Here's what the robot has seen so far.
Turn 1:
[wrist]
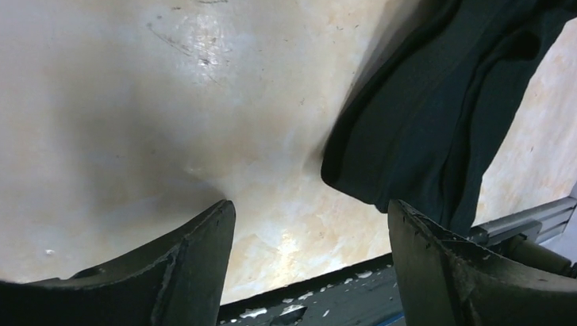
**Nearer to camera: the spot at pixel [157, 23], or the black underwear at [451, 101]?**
the spot at pixel [157, 23]

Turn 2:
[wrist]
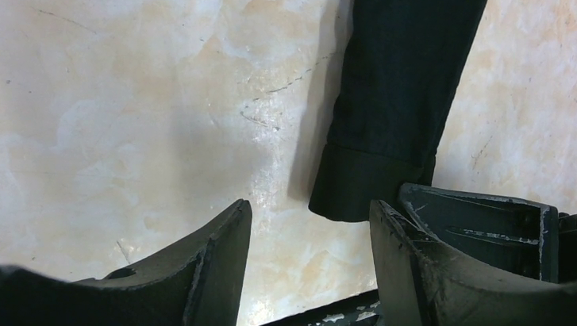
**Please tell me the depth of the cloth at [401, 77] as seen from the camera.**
8 in

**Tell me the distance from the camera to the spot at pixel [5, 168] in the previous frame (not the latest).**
4 in

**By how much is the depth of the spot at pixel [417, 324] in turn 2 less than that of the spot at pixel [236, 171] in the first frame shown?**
3 in

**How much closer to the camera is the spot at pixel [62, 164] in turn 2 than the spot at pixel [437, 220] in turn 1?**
4 in

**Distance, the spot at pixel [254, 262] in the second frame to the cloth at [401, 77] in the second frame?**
5 in

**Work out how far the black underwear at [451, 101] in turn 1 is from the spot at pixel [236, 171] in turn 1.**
6 in

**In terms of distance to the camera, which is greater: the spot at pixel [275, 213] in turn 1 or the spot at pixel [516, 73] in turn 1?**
the spot at pixel [516, 73] in turn 1

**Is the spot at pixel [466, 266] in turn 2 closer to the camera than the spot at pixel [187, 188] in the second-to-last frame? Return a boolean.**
true

